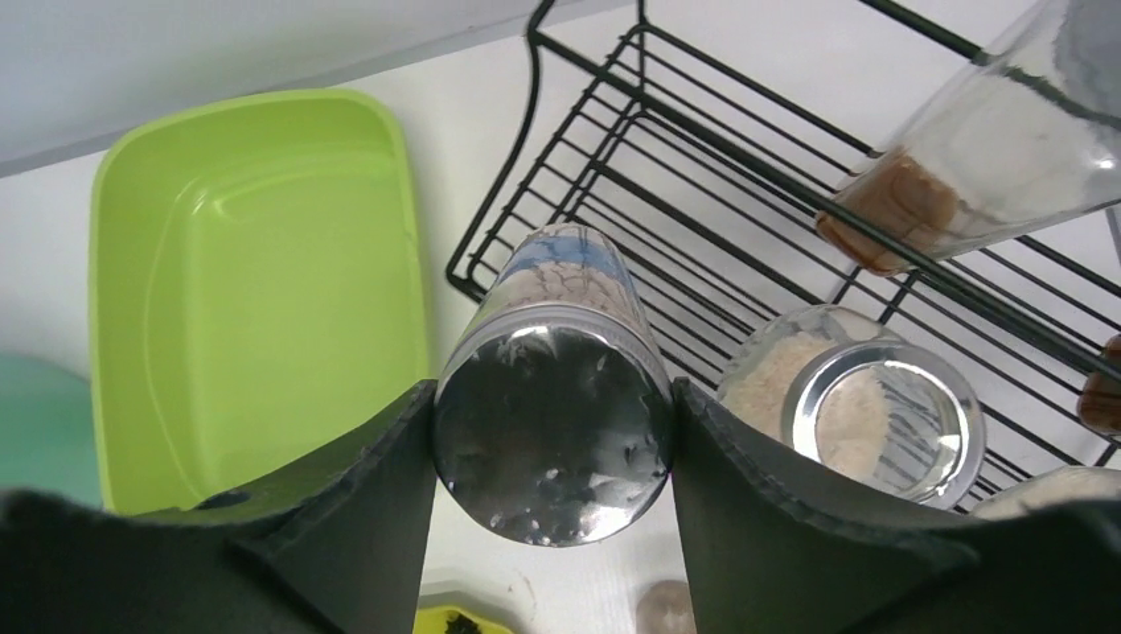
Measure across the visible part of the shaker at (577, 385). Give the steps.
Real size ≈ 5.0 cm
Edges: (439, 385), (669, 385)
Apparent size = 669 − 439 = 230 px
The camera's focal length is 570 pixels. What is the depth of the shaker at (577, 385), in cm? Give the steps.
Depth = focal length × real size / apparent size = 570 × 5.0 / 230 = 12.4 cm
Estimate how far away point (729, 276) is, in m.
0.459
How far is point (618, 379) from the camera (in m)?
0.121
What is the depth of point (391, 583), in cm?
9.7
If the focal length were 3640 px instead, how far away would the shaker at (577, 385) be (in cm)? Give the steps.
Depth = focal length × real size / apparent size = 3640 × 5.0 / 230 = 79.1 cm
